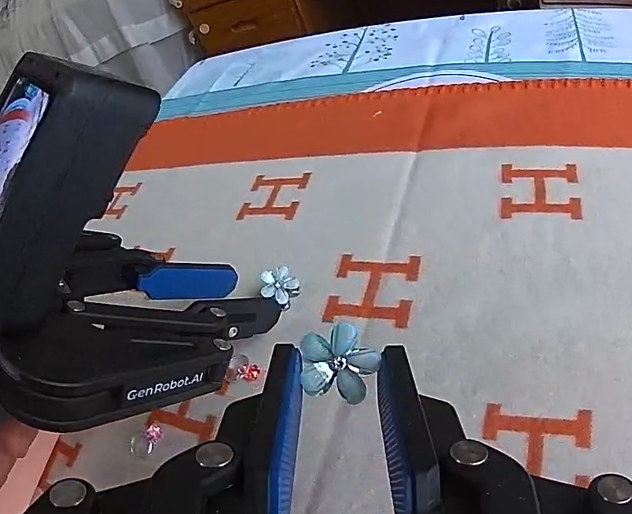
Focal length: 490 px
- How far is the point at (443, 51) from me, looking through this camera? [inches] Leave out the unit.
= 15.1
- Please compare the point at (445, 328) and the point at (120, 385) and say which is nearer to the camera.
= point at (120, 385)
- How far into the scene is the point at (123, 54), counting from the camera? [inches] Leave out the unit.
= 50.2
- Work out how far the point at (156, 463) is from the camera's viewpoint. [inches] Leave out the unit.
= 8.8
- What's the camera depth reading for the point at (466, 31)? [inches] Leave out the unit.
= 15.6
